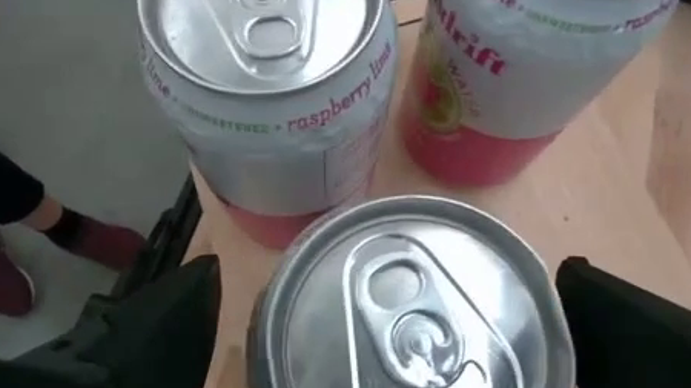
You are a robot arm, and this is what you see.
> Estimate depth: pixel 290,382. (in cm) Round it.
9 centimeters
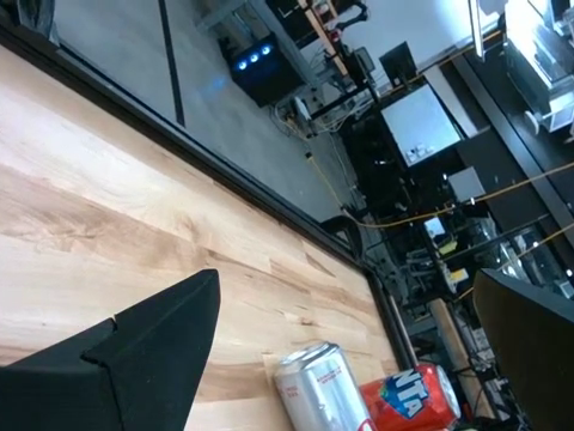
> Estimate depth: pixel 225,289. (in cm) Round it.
35 centimeters
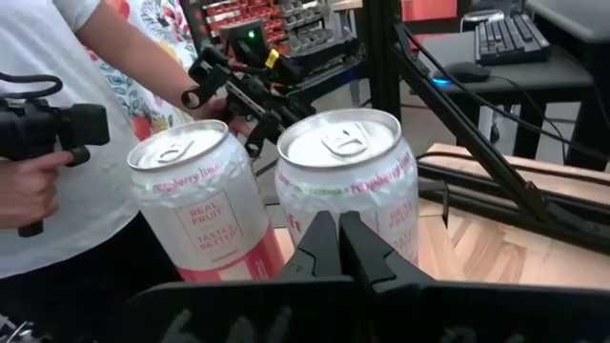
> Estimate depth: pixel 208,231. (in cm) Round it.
16 centimeters
